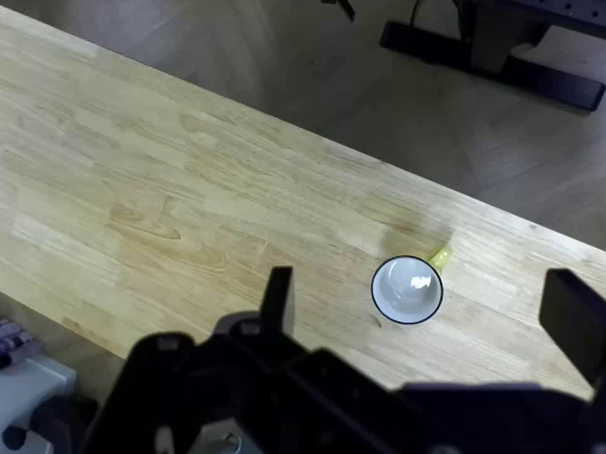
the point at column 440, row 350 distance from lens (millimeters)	697
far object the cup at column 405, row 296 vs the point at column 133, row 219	point at column 133, row 219
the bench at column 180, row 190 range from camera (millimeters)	798
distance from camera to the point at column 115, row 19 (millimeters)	1612
